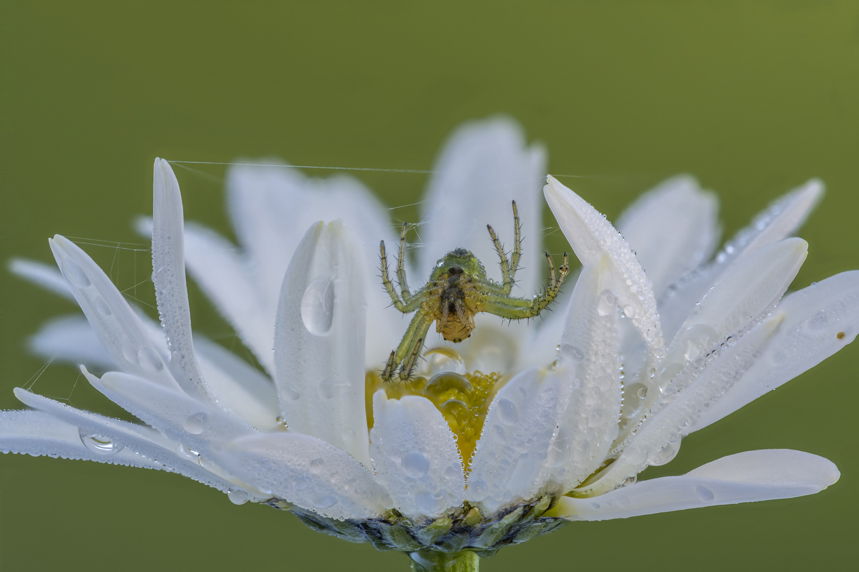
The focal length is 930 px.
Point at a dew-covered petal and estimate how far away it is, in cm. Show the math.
Position in the image: (710, 484)
Edge pixels: (551, 513), (834, 466)
Span in the image = sqrt((834 - 551)**2 + (513 - 466)**2) = 287 px
Real span ~ 1.5 cm
Distance = focal length * real span / span in the image = 930 * 1.5 / 287 = 4.9 cm
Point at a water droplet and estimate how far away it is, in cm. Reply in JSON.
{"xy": [318, 306], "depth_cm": 5.0}
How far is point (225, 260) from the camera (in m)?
0.070
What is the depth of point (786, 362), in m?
0.051
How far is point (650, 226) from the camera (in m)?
0.072
